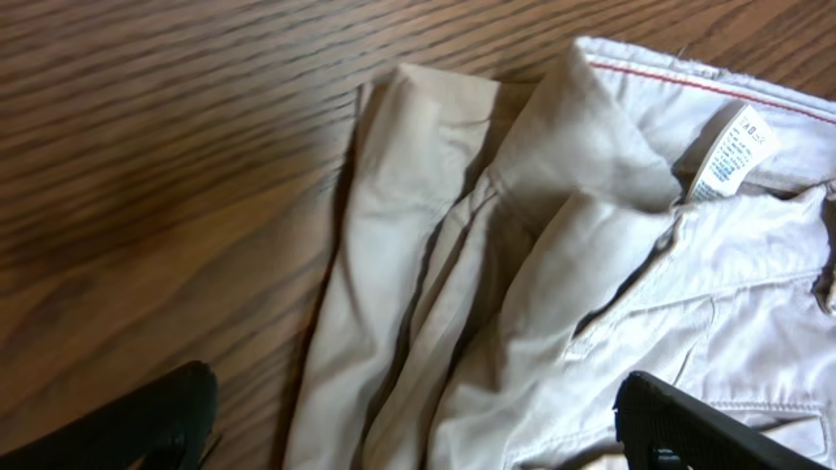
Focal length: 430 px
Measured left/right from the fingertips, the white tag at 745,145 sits 13.7 centimeters to the right.
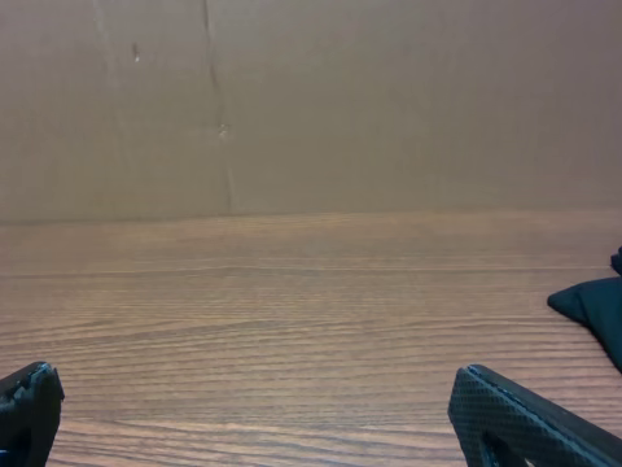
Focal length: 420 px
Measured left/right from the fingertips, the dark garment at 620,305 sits 31.0 centimeters to the right.
